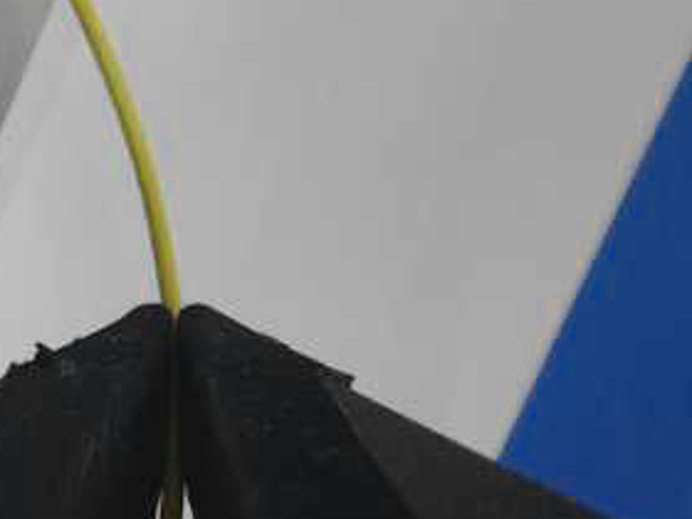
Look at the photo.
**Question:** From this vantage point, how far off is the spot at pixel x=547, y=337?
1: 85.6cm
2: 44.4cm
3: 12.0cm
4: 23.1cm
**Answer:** 4: 23.1cm

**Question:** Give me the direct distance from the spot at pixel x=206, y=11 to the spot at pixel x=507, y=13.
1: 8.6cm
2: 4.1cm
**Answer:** 2: 4.1cm

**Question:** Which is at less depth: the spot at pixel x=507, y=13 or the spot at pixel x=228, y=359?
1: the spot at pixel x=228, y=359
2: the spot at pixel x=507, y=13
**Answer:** 1: the spot at pixel x=228, y=359

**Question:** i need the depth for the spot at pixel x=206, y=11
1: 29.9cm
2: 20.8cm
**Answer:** 2: 20.8cm

